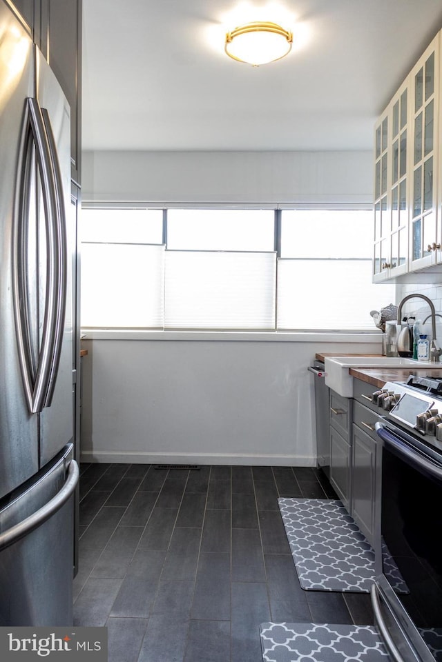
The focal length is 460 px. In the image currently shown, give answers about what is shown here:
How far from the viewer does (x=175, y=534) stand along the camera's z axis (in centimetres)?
250

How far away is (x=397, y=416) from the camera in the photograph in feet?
5.39

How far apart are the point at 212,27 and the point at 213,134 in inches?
49.6

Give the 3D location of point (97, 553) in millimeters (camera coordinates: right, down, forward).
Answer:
(-610, 1102, 2279)

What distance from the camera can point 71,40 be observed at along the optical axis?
172cm

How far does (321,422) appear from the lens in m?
3.46

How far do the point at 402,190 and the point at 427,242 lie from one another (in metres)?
0.50

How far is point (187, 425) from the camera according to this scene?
3.85 m

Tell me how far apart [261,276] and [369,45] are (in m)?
1.88

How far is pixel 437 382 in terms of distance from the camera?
62.9 inches

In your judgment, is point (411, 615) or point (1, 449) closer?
point (1, 449)

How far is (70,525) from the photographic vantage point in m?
1.47

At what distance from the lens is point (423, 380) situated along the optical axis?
5.66 feet

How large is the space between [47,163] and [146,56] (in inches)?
67.7

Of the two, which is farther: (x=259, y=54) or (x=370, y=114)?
(x=370, y=114)

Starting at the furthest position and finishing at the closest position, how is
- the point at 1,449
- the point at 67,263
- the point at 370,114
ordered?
the point at 370,114, the point at 67,263, the point at 1,449

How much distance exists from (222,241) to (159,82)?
143 cm

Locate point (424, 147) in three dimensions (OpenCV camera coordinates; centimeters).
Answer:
(103, -93, 233)

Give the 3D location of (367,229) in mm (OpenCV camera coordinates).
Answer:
(1233, -860, 3891)

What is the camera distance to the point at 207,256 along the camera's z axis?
3898 mm

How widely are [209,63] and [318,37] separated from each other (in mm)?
601

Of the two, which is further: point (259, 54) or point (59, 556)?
point (259, 54)

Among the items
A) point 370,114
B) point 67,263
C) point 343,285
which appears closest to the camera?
point 67,263
